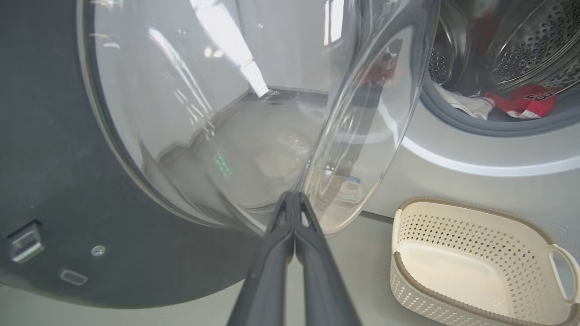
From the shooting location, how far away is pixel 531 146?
0.35 m

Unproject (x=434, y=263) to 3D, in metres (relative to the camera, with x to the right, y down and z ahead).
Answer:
(0.330, 0.228, 0.489)

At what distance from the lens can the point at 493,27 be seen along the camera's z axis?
49.9 centimetres

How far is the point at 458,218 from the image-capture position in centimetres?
45.4

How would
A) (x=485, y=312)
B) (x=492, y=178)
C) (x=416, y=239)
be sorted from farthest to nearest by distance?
(x=416, y=239)
(x=492, y=178)
(x=485, y=312)

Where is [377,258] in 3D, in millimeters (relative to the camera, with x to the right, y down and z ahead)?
(211, 227, 518)

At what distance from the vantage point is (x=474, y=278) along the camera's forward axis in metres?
0.46

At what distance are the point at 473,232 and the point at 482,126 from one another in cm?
23.9

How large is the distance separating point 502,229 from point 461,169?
160 millimetres

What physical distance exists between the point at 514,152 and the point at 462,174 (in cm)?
8.7

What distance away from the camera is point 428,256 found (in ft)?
1.65

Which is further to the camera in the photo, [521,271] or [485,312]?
[521,271]

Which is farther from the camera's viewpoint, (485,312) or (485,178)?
(485,178)

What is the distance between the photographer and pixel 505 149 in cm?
36.9

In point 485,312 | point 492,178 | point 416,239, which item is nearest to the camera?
point 485,312

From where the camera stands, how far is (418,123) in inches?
16.10

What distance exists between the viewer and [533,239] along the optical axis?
39.1 cm

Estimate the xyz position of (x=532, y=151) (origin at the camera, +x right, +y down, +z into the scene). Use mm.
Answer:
(414, -18, 351)

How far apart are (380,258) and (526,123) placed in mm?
380

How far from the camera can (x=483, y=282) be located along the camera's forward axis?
0.45 metres

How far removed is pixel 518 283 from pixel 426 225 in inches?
7.63

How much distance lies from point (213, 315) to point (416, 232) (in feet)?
1.57

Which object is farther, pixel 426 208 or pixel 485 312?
pixel 426 208
